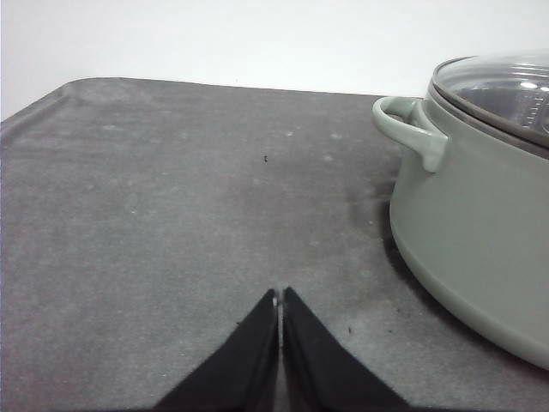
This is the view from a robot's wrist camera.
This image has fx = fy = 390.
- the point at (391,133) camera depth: 24.7 cm.
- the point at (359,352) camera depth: 24.8 cm.
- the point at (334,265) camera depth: 31.7 cm.
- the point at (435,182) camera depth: 24.6 cm.
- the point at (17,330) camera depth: 24.6 cm.
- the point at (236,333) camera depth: 9.8 cm.
